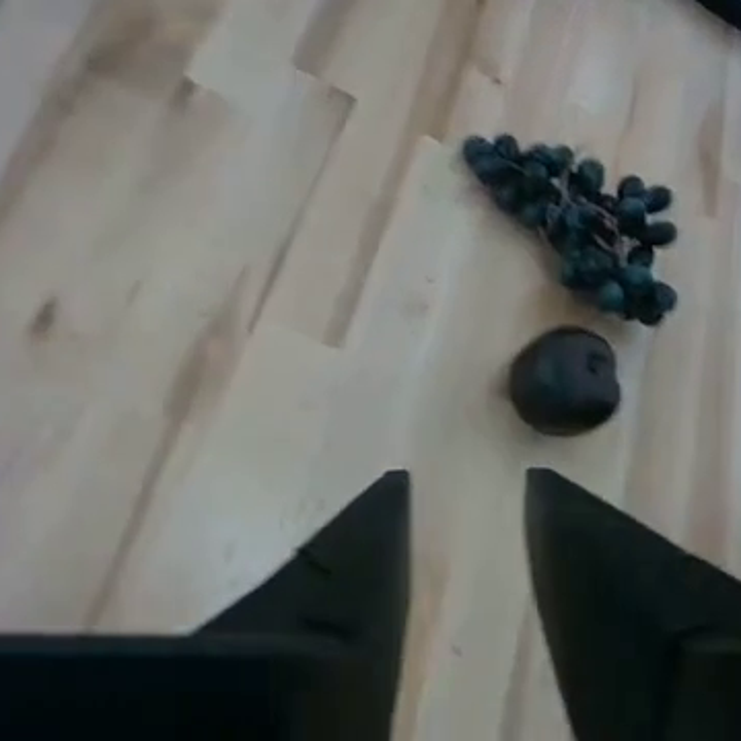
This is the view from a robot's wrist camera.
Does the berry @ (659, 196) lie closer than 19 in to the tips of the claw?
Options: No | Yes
Yes
